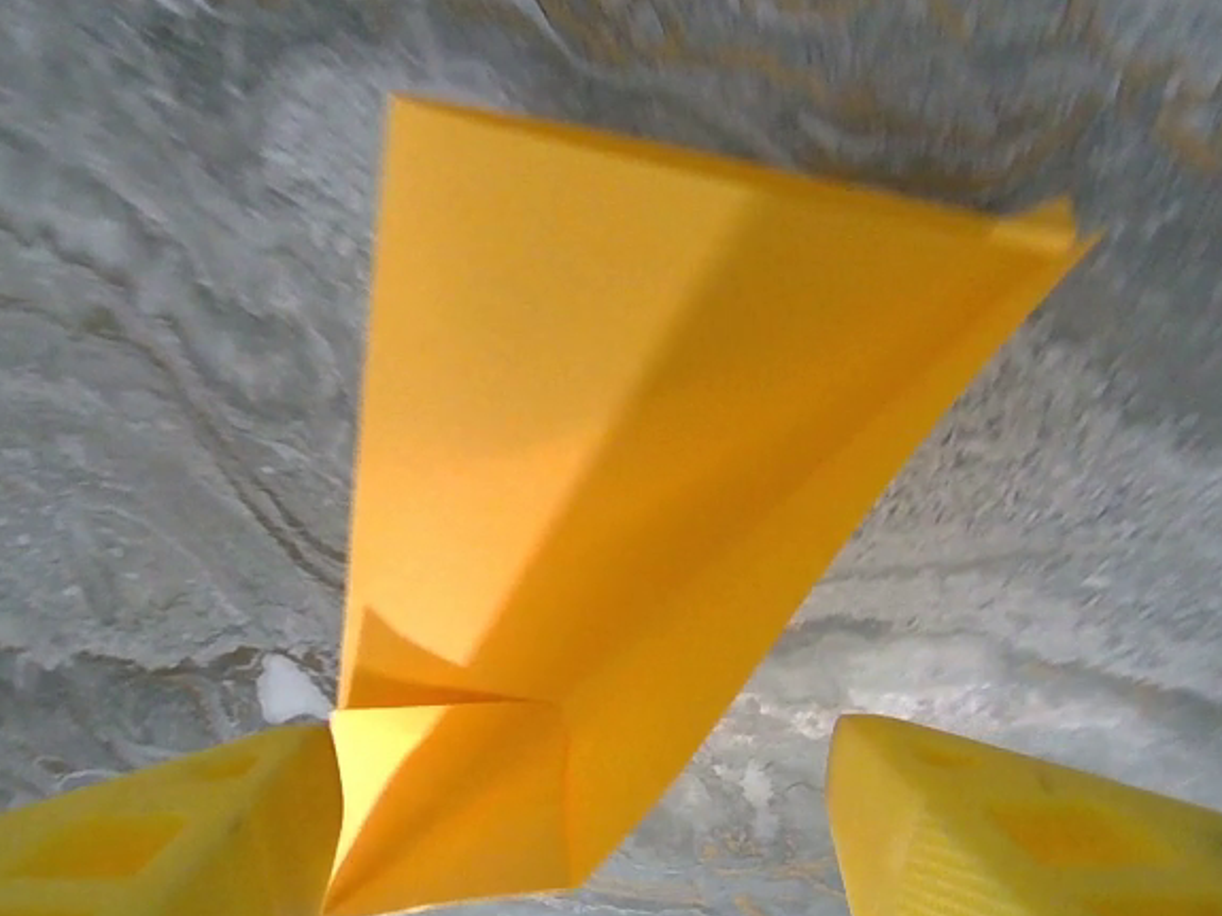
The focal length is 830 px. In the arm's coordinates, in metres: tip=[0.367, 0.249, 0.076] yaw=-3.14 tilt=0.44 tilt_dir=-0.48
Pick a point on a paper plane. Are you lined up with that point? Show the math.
Paper plane: at (619, 468)
Where the gripper would land: (700, 586)
Offset right in the image ≈ -0.013 m
Offset up in the image ≈ 0.021 m
Image right, in the arm's axes = (cos(yaw), sin(yaw)) = (cos(-3.14), sin(-3.14)) = (-1.000, -0.002)
Image up, in the arm's axes = (-sin(yaw), cos(yaw)) = (0.002, -1.000)
Move = offset right * image right + offset up * image up = -0.013 * (-1.000, -0.002) + 0.021 * (0.002, -1.000) = (0.013, -0.021) m
Goal = tip + move = (0.367, 0.249) + (0.013, -0.021) = (0.380, 0.228) m
Distance to move = sqrt(0.013^2 + (-0.021)^2) = 0.025 m
Lined up (within 0.02 m)? 0.025 >= 0.02, so no
